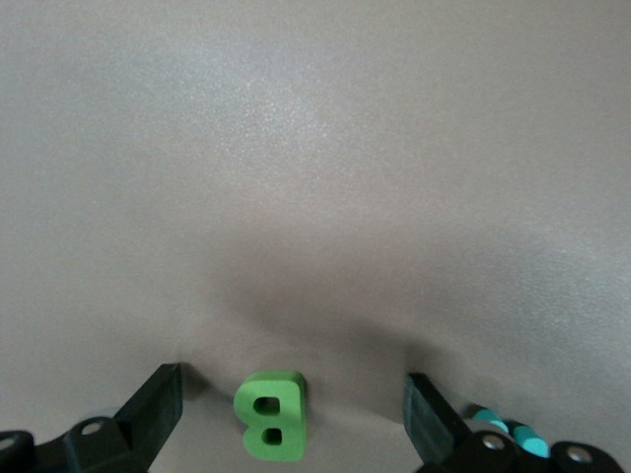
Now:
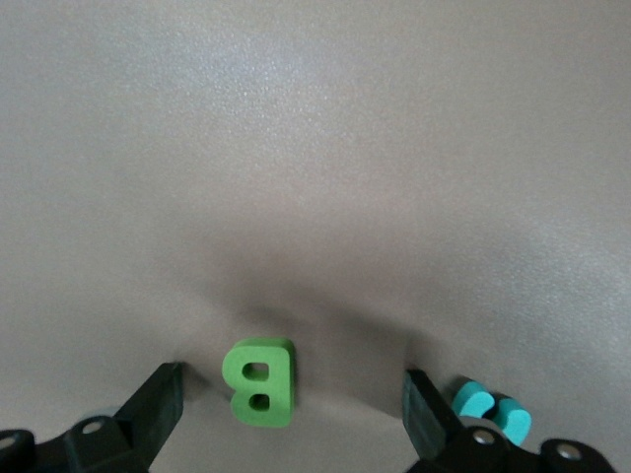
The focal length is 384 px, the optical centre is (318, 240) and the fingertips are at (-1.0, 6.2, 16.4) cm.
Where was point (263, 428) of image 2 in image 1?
[277, 462]
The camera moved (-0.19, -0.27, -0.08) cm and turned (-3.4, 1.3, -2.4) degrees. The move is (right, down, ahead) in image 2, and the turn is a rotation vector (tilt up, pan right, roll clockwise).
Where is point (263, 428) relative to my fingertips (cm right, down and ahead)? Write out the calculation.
Same point in image 1: (277, 462)
Lens distortion: small
Without the rotation = (277, 462) rotated by (3.4, -1.3, 2.4) degrees = (261, 431)
Parallax in y = 431 - 428 = 3 px, too small to triangulate
Estimated depth ≈ 14.7 cm
Right of the camera = (x - centre x) * depth / focal length = (263 - 318) * 14.7 / 384 = -2.1 cm
Down from the camera = (y - centre y) * depth / focal length = (428 - 240) * 14.7 / 384 = 7.2 cm
Offset = (right, down, depth) - fingertips = (-2.1, 7.2, 14.7) - (-1.0, 6.2, 16.4) = (-1.1, 1.0, -1.7) cm
Is that point where the fingertips would close? yes
